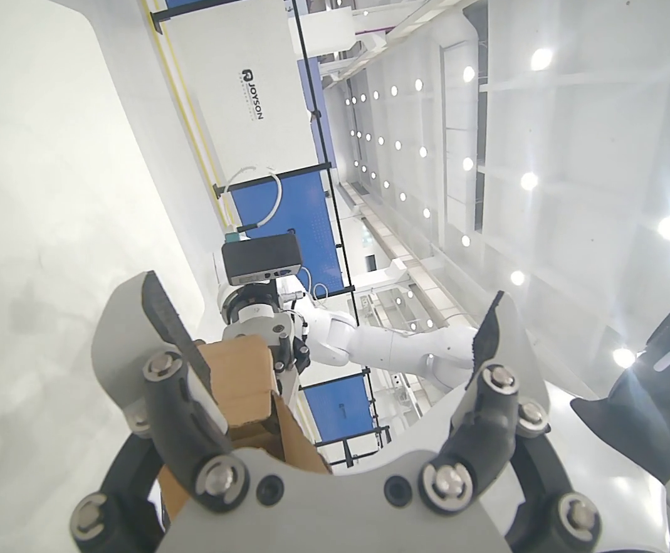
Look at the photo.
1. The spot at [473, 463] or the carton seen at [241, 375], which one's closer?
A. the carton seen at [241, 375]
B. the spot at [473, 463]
B.
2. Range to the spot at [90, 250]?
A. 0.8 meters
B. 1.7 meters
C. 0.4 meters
C.
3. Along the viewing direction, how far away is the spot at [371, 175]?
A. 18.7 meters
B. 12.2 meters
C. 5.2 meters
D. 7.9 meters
D.
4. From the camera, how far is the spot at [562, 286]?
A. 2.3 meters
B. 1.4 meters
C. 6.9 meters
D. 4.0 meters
D.
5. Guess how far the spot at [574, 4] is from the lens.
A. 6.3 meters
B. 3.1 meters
B.
